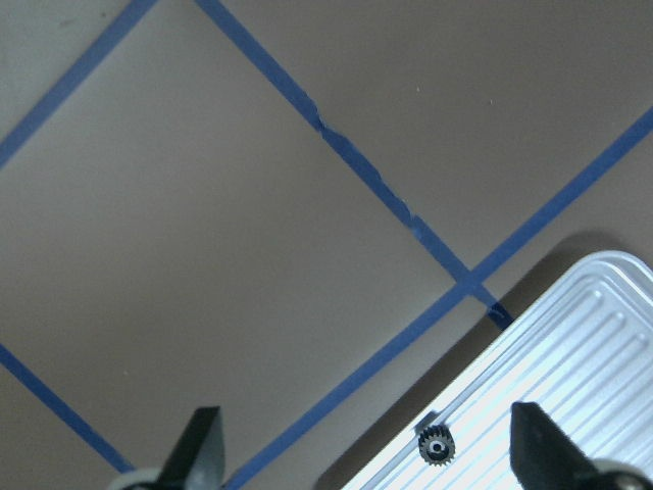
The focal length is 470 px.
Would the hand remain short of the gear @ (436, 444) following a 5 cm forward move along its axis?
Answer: yes
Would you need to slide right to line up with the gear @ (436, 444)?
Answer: yes
